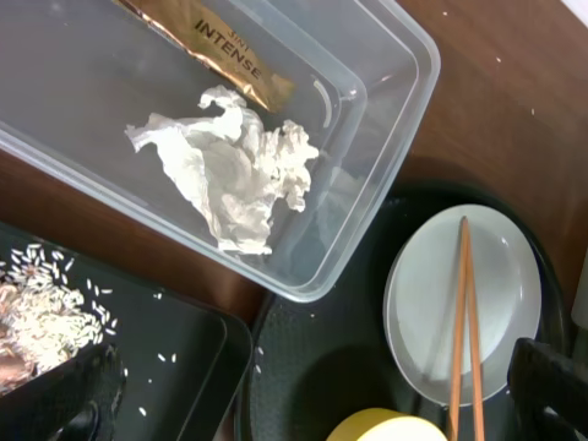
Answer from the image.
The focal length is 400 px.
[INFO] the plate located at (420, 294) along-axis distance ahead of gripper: 231 millimeters.
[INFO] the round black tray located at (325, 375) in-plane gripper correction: Right by 5 millimeters, down by 188 millimeters.
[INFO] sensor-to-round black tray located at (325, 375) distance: 331 millimeters.
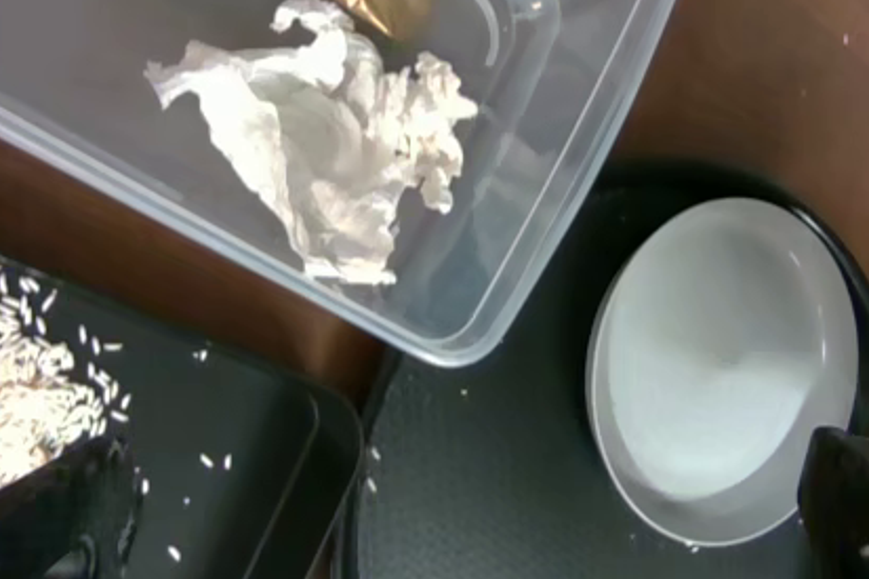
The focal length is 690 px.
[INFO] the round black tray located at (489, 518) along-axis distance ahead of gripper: 164 millimeters.
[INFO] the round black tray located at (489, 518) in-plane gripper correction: Right by 7 millimeters, down by 201 millimeters.
